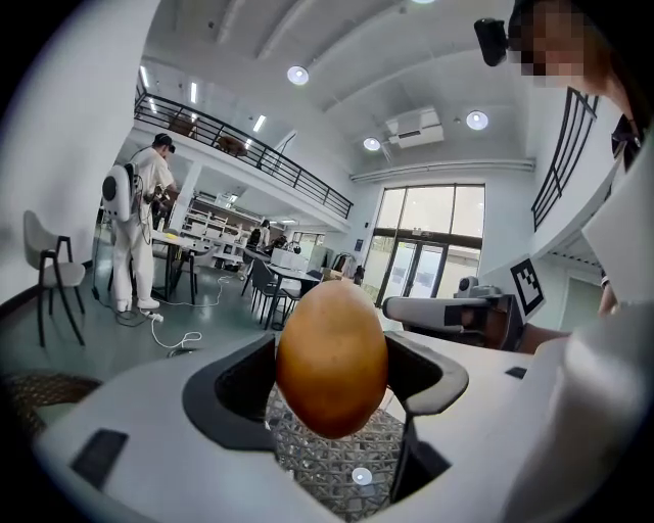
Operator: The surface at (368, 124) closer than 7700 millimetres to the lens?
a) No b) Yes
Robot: b)
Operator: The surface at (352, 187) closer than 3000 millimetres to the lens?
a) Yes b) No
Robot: b)
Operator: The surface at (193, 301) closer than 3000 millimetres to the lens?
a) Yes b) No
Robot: a)
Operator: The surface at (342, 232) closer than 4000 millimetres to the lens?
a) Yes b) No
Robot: b)
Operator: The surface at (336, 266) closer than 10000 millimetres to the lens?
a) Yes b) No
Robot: a)
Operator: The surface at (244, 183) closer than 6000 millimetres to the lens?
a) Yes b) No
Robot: a)
